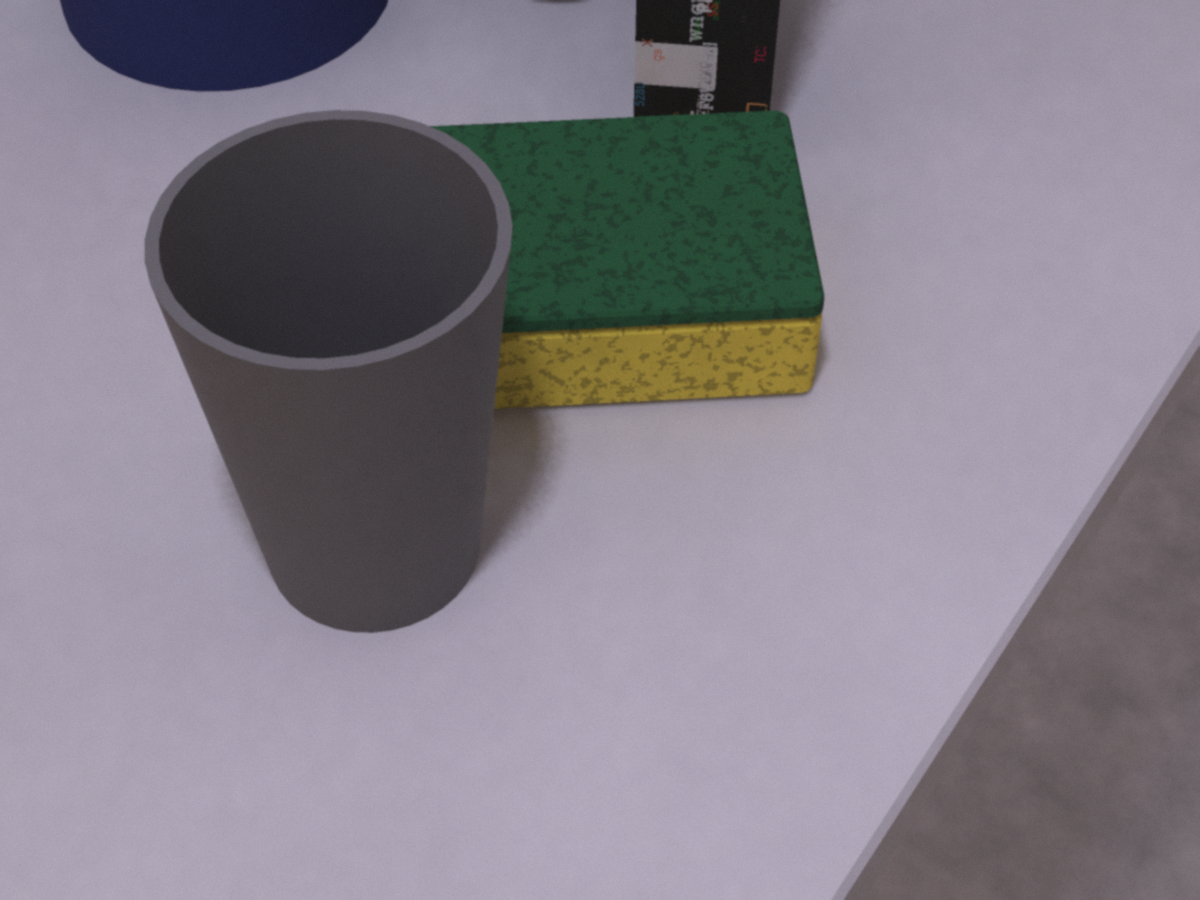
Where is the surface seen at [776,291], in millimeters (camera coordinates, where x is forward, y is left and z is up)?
(495, -45, 40)

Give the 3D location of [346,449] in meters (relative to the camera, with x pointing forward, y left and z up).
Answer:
(0.404, 0.053, 0.000)

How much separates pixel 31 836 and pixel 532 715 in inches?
4.59

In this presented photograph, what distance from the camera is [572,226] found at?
0.509 metres

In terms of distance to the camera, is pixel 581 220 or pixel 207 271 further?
pixel 581 220

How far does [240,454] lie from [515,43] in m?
0.238

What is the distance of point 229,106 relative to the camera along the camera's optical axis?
59.3 centimetres

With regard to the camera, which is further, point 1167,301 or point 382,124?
point 1167,301

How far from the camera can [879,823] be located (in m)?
0.441

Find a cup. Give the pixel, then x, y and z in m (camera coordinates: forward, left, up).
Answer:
(340, 280), at (0.458, 0.061, 0.040)

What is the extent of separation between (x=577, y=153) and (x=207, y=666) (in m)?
0.170

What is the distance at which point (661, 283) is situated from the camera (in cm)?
49.6

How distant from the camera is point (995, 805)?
57.92 inches

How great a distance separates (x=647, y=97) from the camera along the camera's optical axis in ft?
1.837

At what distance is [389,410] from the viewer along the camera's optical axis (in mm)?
396

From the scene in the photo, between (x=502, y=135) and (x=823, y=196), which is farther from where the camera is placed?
(x=823, y=196)

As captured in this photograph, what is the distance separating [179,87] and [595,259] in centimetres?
17.1

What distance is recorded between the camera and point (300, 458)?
0.408m
